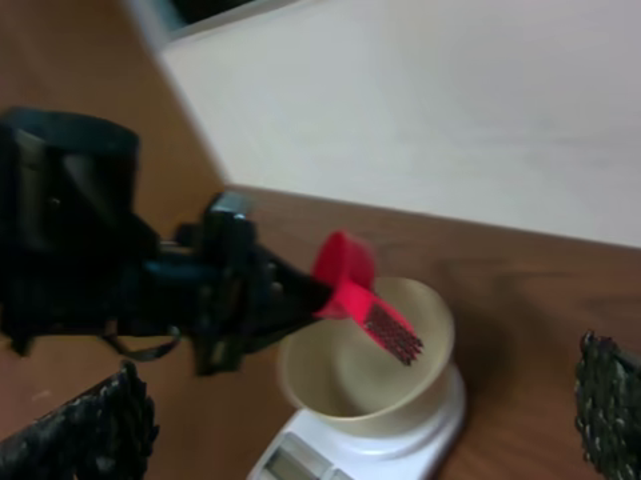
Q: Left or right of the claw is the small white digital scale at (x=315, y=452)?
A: Left.
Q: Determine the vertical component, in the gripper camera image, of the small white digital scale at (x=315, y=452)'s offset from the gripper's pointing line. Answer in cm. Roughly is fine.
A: Down 30 cm.
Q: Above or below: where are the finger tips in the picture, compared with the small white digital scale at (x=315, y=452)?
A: Above.
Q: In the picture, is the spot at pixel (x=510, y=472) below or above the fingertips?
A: Below.
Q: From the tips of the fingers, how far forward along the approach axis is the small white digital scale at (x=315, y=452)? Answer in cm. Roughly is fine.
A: 22 cm.
